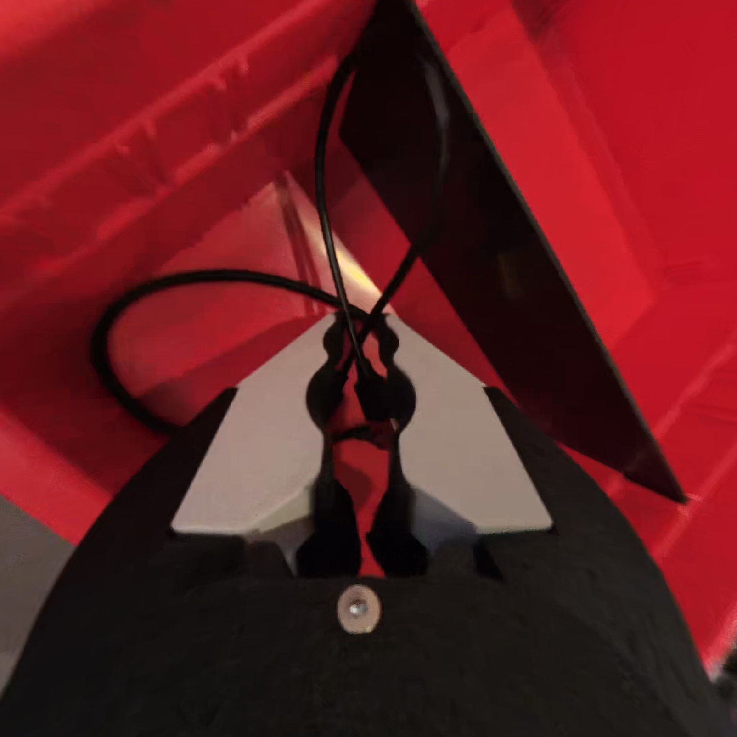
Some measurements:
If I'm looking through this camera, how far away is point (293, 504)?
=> 7 centimeters
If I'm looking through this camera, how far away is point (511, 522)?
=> 7 centimeters
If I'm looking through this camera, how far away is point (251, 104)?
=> 9 centimeters
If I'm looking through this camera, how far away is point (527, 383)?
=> 18 centimeters
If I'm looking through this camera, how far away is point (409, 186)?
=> 14 centimeters
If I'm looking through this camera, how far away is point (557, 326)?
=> 13 centimeters
